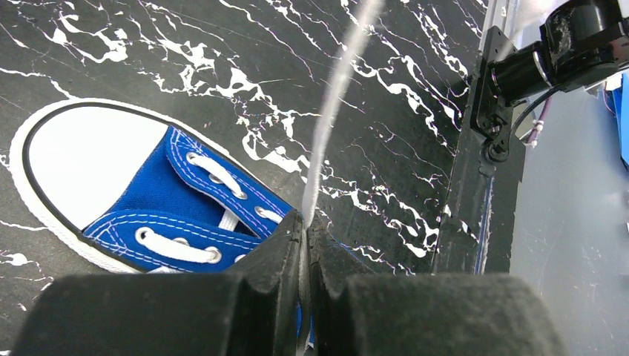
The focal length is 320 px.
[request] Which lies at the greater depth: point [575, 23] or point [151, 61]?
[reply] Point [575, 23] is farther.
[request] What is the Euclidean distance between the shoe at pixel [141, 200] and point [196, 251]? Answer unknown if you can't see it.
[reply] That's roughly 3.7 centimeters.
